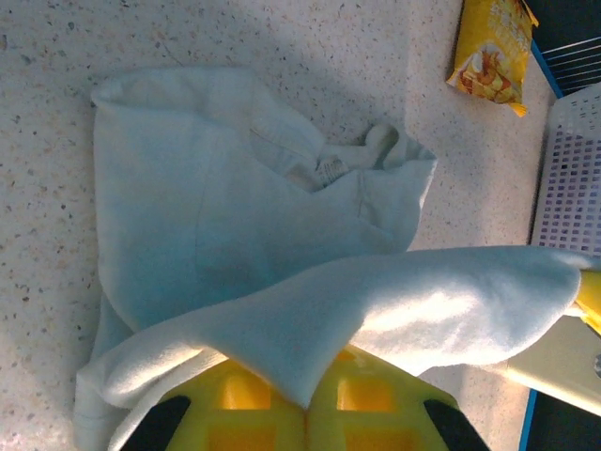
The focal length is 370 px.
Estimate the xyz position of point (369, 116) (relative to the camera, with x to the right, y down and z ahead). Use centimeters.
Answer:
(5.7, -9.0, 30.4)

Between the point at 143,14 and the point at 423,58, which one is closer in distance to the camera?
the point at 143,14

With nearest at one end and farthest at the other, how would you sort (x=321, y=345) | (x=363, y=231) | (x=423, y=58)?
1. (x=321, y=345)
2. (x=363, y=231)
3. (x=423, y=58)

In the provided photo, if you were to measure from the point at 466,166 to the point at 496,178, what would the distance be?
0.081m

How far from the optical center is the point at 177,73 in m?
0.196

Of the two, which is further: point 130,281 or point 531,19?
point 531,19

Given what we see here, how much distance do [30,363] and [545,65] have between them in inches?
27.80

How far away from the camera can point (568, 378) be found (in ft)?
1.609

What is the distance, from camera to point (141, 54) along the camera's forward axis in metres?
0.189

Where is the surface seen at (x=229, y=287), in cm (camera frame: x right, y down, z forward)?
(-4.2, 3.7, 21.7)

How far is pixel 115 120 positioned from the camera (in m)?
0.174

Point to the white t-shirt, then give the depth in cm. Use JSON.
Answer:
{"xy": [243, 243], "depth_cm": 22.3}

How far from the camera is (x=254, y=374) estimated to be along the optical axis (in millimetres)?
71

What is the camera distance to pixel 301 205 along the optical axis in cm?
25.1

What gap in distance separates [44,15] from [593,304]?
0.318 meters

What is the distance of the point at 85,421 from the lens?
181 millimetres

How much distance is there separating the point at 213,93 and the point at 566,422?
0.793m

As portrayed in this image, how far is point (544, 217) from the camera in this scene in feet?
1.753
